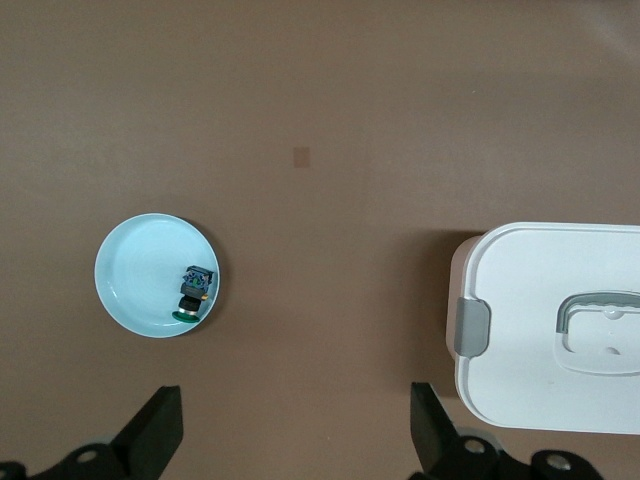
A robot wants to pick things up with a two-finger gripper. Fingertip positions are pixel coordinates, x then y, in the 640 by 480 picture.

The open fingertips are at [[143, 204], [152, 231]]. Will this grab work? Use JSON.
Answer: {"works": true}

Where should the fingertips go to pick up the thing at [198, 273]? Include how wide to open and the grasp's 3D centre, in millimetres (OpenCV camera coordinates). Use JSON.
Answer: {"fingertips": [[175, 294], [230, 284]], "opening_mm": 85, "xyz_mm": [-180, 68, 579]}

